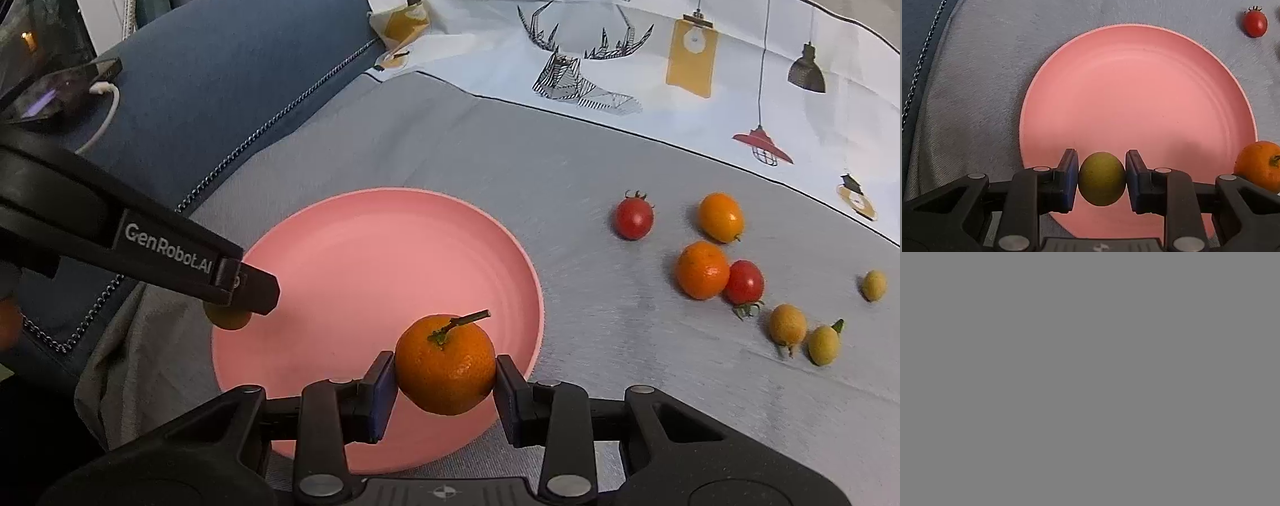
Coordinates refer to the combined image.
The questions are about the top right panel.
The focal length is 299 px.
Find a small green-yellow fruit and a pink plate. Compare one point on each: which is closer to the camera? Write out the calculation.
Small green-yellow fruit: at (1101, 178), depth ≈ 12.5 cm
Pink plate: at (1135, 93), depth ≈ 26.1 cm
Depths: 12.5 < 26.1
Answer: small green-yellow fruit
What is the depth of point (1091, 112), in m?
0.248
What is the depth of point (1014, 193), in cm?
8.4
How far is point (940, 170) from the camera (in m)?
0.193
